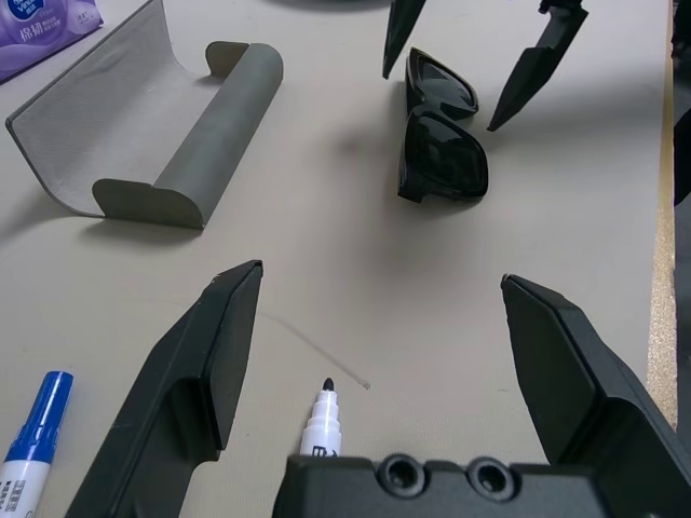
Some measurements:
(1) Which is closer to where the photo was taken from, the spot at 560,358 or the spot at 290,107?
Solution: I'd say the spot at 560,358.
(2) Which is closer to where the photo was taken from, the spot at 638,492 or the spot at 627,234?
Solution: I'd say the spot at 638,492.
(3) Which is closer to where the photo was taken from, the spot at 204,174 or the spot at 356,133?
Solution: I'd say the spot at 204,174.
(4) What depth would a depth sensor at the camera report for the spot at 517,68? Round it.
Solution: 0.26 m.
